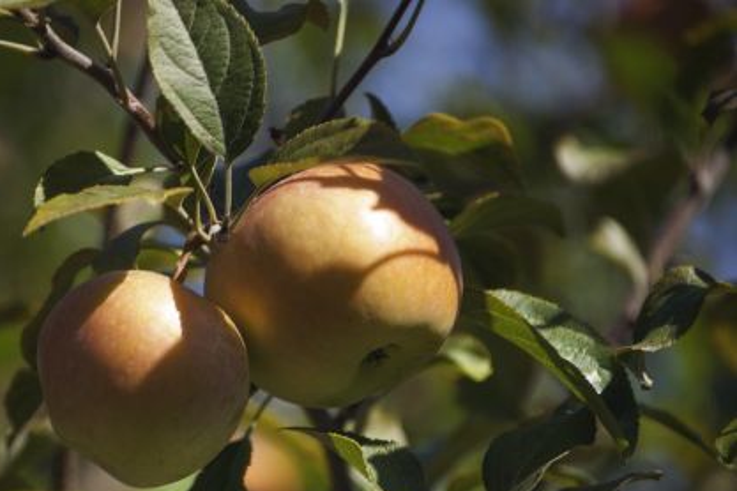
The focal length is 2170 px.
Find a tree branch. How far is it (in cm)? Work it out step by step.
Location: (98, 76)
Opposite edges: (20, 9), (177, 158)
Size in the image = sqrt((177 - 20)**2 + (158 - 9)**2) = 216 px
Physical size ~ 6.5 cm
Depth = focal length * physical size / size in the image = 2170 * 6.5 / 216 = 65.3 cm
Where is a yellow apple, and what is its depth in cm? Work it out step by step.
Location: (338, 283)
Opposite edges: (244, 339), (442, 219)
Size in the image = sqrt((442 - 244)**2 + (339 - 219)**2) = 232 px
Physical size ~ 6.5 cm
Depth = focal length * physical size / size in the image = 2170 * 6.5 / 232 = 60.8 cm
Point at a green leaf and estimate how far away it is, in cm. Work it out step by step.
Location: (559, 350)
Opposite edges: (467, 290), (635, 431)
Size in the image = sqrt((635 - 467)**2 + (431 - 290)**2) = 219 px
Physical size ~ 6.5 cm
Depth = focal length * physical size / size in the image = 2170 * 6.5 / 219 = 64.4 cm
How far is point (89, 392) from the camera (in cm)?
60.4
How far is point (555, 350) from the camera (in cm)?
64.1
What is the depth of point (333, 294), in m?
0.601
